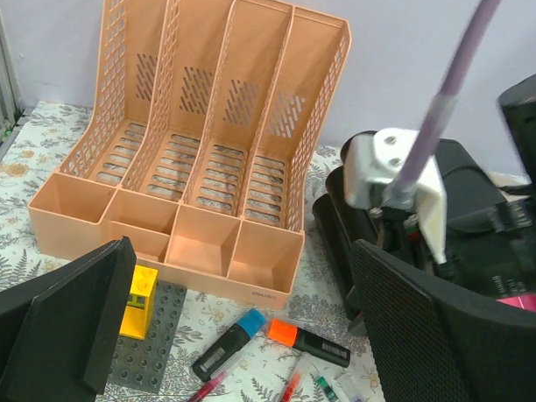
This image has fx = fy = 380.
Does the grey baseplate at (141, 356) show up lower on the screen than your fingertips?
yes
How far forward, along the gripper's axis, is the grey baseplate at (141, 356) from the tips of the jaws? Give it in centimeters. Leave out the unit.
5
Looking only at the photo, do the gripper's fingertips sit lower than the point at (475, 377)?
no
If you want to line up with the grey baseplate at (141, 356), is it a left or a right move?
left
